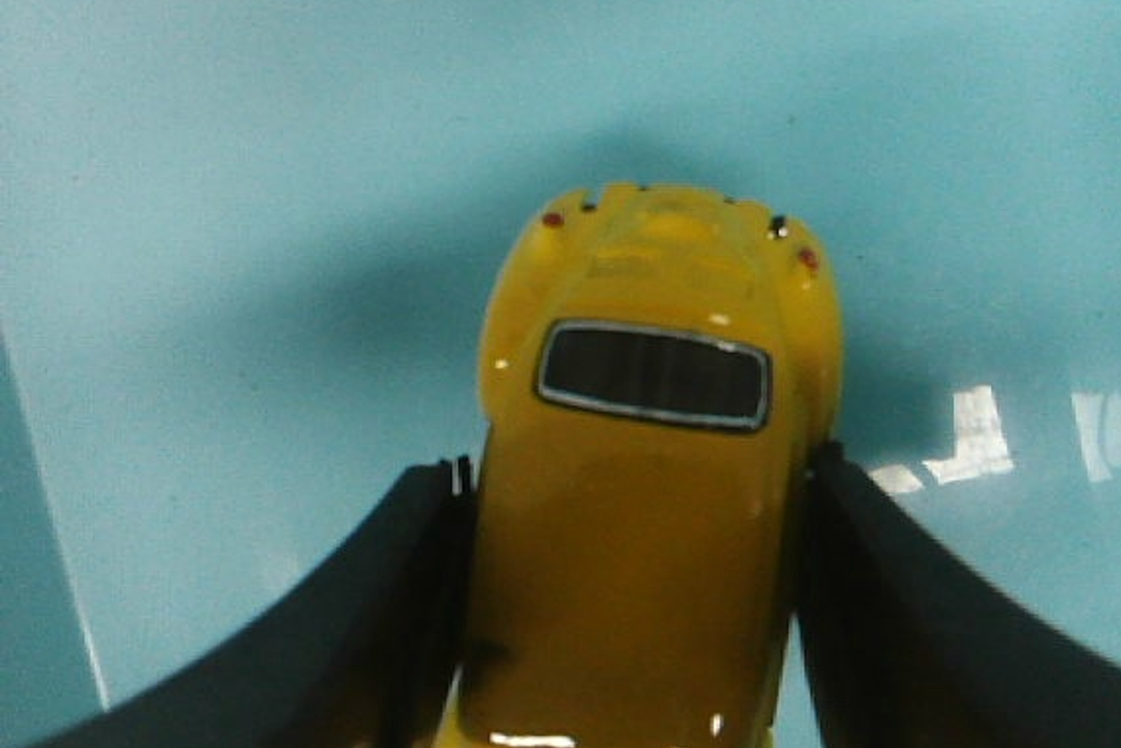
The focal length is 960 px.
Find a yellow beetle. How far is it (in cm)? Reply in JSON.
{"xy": [661, 345], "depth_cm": 10.8}
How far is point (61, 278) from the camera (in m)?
0.187
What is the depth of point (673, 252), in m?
0.115
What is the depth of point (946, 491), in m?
0.178
